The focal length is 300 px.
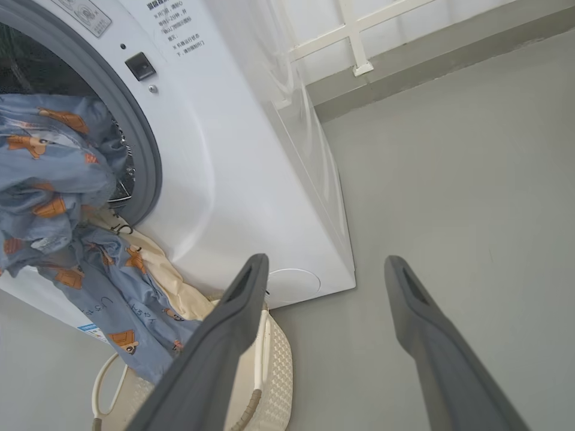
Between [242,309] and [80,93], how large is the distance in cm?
41.5

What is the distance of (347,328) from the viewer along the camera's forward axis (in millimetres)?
486

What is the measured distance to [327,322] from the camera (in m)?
0.51

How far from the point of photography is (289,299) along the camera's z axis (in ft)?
1.77

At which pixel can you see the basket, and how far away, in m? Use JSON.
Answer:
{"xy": [275, 353], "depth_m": 0.410}

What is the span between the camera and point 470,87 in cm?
81.2

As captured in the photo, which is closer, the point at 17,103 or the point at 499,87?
the point at 17,103

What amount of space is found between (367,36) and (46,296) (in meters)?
1.14

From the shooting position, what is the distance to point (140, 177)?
38.2 cm

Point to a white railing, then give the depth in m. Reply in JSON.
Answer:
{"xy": [354, 42], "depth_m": 0.953}

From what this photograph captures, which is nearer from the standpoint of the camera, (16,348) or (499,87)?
(499,87)

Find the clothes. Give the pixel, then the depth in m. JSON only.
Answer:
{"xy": [36, 180], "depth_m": 0.311}

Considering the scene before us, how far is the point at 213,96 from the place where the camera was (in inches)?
11.46

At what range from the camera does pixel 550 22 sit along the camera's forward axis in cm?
78.3

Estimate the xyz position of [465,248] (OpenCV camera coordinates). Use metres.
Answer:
(0.308, 0.057, 0.482)

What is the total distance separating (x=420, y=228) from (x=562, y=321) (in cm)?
25.7

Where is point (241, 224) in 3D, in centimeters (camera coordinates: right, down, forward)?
(-6.2, 1.3, 41.1)

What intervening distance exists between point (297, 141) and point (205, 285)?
0.29m

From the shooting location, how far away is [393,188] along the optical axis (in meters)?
0.67

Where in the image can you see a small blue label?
[91, 327]

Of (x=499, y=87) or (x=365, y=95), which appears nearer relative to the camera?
(x=499, y=87)
